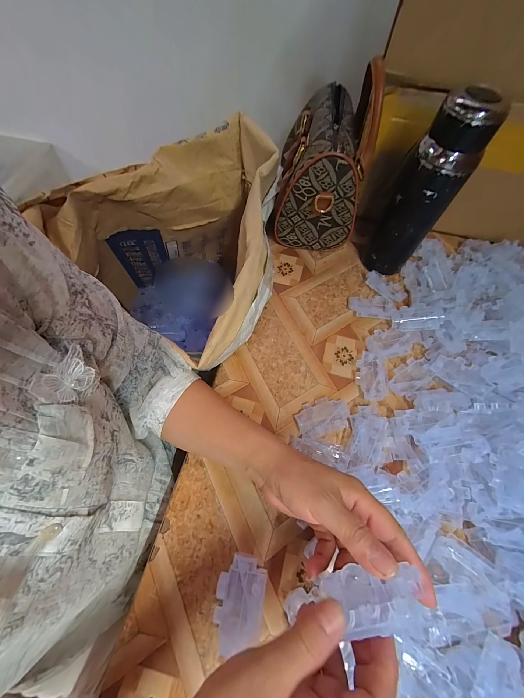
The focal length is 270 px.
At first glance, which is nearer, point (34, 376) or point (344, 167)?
point (34, 376)

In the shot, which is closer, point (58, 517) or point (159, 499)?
point (58, 517)

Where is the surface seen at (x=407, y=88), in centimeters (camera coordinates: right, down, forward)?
(19.6, -35.0, 35.7)

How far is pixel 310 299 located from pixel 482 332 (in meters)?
0.25

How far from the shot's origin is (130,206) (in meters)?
0.54

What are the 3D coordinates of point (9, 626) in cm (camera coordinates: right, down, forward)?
(-16.8, 18.4, 17.7)

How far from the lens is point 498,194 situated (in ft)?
1.54

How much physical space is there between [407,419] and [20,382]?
378 mm

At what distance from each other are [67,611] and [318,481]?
234 millimetres

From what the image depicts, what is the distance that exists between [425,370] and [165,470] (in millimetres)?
383

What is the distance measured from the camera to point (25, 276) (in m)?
0.17

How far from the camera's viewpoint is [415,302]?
42.2 cm

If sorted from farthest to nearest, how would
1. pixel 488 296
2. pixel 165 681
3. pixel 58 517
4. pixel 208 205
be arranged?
pixel 208 205, pixel 488 296, pixel 165 681, pixel 58 517

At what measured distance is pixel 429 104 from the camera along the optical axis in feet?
1.20

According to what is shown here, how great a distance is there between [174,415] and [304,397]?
0.547 ft

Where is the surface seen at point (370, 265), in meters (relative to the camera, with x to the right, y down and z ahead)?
(0.186, -0.143, 0.458)

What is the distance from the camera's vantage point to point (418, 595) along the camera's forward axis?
0.606 ft

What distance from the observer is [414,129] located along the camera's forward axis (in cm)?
38.8

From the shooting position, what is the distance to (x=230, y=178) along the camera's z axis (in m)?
0.59

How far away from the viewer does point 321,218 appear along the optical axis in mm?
423

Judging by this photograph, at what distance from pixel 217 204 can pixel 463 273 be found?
51.5 cm

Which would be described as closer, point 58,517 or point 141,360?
point 58,517

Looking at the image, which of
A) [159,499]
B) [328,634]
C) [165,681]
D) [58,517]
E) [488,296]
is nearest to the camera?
[328,634]
